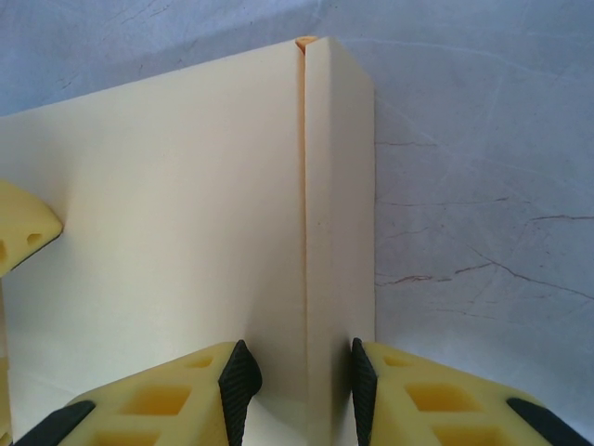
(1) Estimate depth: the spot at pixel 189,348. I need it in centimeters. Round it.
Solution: 10 centimeters
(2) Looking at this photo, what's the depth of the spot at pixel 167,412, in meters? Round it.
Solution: 0.07 meters
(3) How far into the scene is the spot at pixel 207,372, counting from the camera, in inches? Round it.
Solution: 3 inches
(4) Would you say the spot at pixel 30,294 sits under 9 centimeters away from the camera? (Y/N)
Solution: N
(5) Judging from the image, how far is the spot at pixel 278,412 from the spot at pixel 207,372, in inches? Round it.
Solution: 1 inch
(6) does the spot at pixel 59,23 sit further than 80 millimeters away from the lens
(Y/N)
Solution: Y
